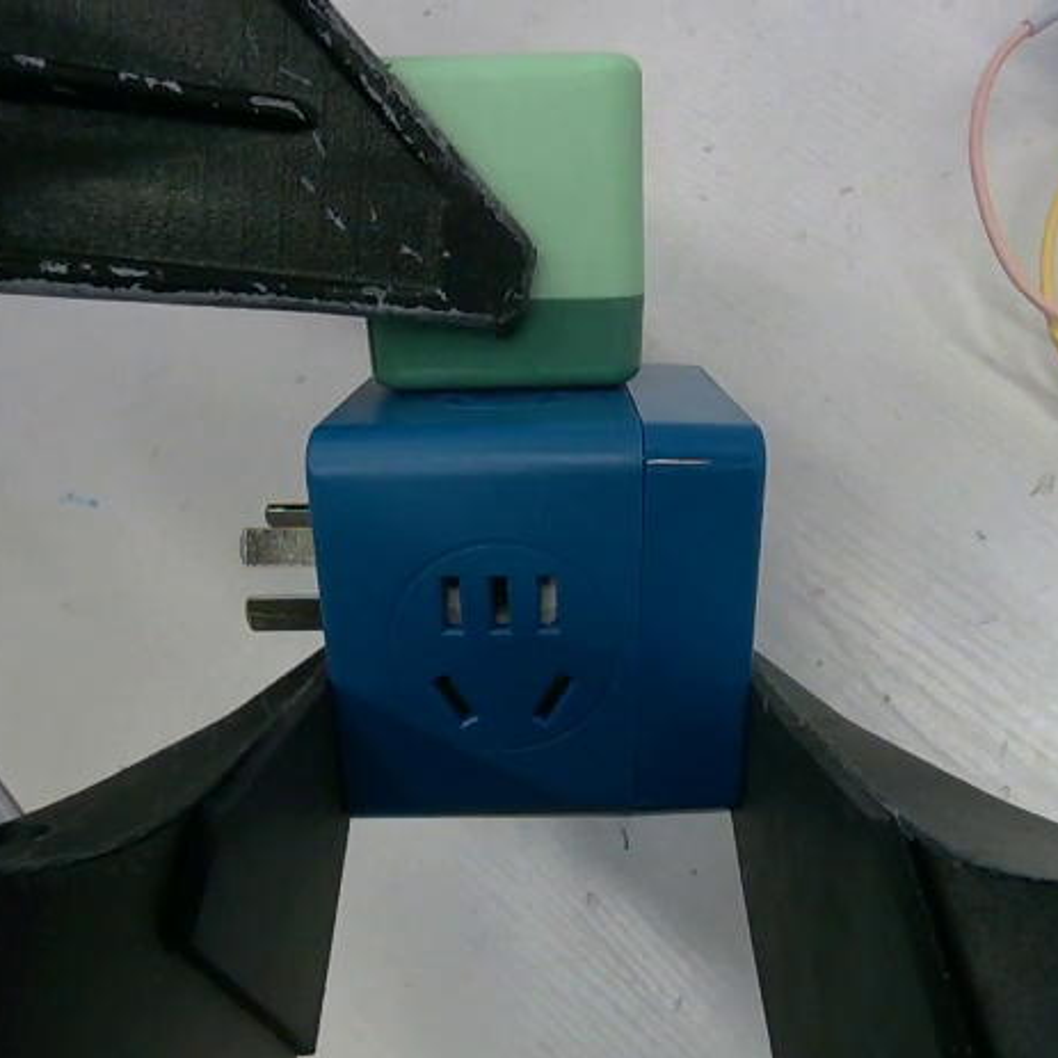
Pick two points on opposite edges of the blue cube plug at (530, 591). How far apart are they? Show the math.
True size ≈ 5.7 cm
Edges: (321, 596), (755, 586)
Apparent size = sqrt((755 - 321)^2 + (596 - 586)^2) = 434 px
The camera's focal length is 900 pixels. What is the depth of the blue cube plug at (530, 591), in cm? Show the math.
Distance from the camera = focal length * true size / apparent size = 900 * 5.7 / 434 = 11.8 cm
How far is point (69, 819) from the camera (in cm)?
8.0
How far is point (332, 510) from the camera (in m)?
0.11
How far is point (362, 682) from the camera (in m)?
0.12
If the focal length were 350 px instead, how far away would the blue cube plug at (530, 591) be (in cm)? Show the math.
Distance from the camera = focal length * true size / apparent size = 350 * 5.7 / 434 = 4.6 cm
